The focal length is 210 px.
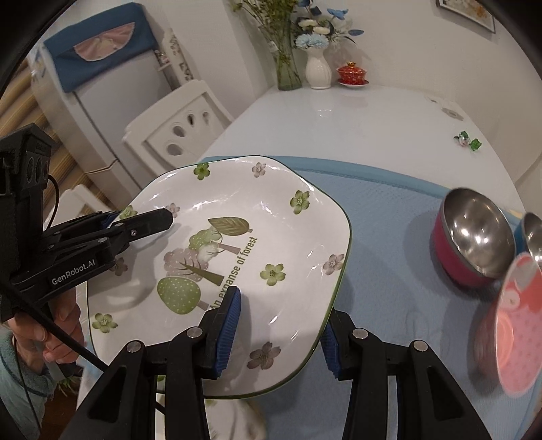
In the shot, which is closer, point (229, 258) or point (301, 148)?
point (229, 258)

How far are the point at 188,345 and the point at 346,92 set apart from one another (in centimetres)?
73.5

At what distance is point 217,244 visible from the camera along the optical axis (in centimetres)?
15.7

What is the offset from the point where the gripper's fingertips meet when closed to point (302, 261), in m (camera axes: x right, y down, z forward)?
(0.018, -0.022, 0.004)

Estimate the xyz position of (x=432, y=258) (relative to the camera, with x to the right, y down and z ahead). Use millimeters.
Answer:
(187, 24, 191)

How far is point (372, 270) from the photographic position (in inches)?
8.09

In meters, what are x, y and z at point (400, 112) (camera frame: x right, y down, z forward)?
(0.342, -0.336, 0.400)

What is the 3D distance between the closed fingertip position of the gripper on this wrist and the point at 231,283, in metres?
0.03

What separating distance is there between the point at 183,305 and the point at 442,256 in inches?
9.42

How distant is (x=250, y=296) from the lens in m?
0.13

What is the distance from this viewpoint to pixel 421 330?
0.15 meters

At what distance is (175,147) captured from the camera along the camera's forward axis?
473mm

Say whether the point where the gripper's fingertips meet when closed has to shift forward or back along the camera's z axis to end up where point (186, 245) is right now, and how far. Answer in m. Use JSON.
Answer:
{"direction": "forward", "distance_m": 0.029}

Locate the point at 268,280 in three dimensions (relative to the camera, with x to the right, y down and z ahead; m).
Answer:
(-0.003, 0.028, 0.135)

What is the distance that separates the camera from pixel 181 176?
6.89 inches

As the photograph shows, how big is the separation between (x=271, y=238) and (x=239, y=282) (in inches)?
1.54

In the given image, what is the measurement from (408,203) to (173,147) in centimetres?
53.6

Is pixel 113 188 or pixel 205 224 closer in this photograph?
pixel 205 224

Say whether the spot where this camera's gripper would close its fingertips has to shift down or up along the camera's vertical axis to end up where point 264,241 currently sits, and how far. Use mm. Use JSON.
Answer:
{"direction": "up", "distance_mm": 34}

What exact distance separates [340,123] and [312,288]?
426mm

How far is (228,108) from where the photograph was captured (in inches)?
26.44

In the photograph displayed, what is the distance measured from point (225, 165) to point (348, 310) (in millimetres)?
181

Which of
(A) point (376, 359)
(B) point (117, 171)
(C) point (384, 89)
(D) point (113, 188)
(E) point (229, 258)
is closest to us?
(A) point (376, 359)

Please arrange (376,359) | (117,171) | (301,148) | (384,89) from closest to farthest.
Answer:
(376,359)
(301,148)
(384,89)
(117,171)

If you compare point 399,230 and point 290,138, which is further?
point 290,138

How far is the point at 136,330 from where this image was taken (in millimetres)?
115

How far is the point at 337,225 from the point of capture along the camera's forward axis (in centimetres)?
12.5
